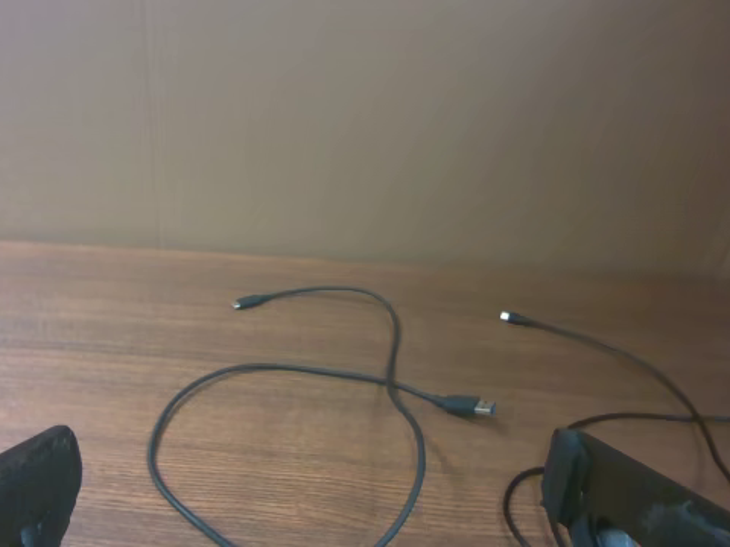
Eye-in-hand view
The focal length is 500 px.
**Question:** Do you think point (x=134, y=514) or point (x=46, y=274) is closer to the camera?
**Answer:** Point (x=134, y=514), I think.

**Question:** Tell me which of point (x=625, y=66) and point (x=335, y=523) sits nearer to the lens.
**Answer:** Going with point (x=335, y=523).

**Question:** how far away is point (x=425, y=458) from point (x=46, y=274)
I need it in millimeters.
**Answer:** 467 millimeters or so.

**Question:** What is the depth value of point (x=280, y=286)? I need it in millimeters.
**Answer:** About 561 millimeters from the camera.

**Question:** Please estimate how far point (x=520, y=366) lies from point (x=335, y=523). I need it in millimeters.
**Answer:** Just about 241 millimeters.

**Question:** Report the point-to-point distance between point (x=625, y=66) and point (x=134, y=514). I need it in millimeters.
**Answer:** It comes to 642 millimeters.

